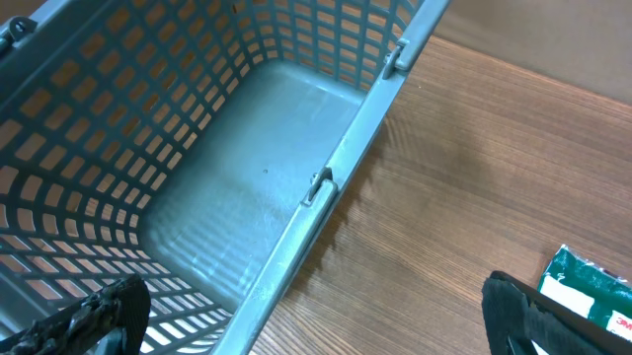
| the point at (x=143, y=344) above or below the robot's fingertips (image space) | below |
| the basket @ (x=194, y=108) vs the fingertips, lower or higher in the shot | higher |
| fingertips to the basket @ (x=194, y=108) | 41 cm |
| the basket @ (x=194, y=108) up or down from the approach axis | down |
